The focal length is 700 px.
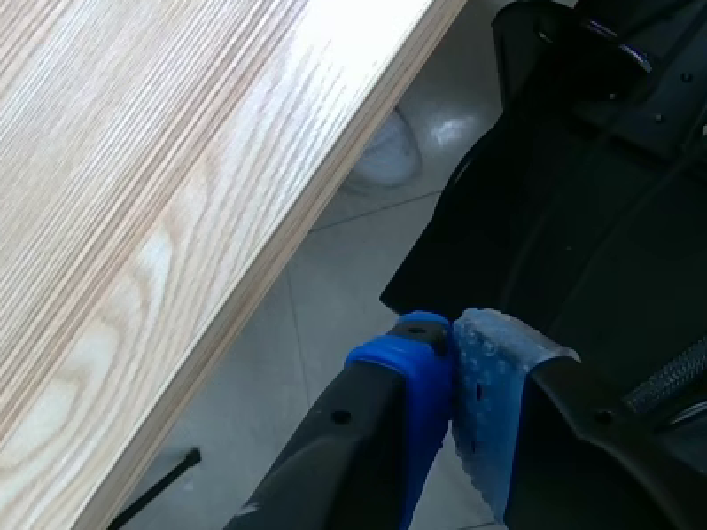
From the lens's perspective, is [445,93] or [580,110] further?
[445,93]

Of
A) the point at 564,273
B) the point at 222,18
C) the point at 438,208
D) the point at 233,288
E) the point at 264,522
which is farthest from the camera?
the point at 438,208

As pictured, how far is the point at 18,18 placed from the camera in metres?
0.267

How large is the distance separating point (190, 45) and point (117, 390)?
0.374 feet

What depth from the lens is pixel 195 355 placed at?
0.206m

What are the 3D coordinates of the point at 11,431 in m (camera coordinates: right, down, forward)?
(-0.105, 0.051, 0.216)

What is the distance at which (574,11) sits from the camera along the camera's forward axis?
410 mm

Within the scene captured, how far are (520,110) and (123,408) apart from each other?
1.046 ft

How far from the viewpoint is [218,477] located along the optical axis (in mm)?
952

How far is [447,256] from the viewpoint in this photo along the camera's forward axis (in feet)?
1.404

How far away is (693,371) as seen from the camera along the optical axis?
34.4 centimetres

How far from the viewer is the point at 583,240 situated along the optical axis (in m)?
0.401

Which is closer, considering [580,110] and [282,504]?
[282,504]

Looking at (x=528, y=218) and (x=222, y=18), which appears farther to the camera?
(x=528, y=218)

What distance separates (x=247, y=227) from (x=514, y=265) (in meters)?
0.238

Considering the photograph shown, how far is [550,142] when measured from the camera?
424 mm

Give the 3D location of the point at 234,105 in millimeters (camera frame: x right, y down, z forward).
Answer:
(-37, -49, 224)

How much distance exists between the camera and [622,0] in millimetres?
433

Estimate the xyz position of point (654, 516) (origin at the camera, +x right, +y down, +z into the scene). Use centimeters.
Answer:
(3.0, 2.5, 6.6)

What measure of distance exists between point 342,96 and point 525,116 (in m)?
0.252

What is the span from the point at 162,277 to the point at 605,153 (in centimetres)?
29.3

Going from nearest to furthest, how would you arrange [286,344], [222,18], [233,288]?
[233,288] → [222,18] → [286,344]

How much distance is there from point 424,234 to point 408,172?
553 mm
